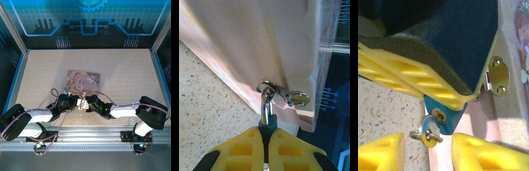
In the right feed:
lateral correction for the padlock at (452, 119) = right
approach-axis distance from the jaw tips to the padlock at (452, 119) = 0.01 m
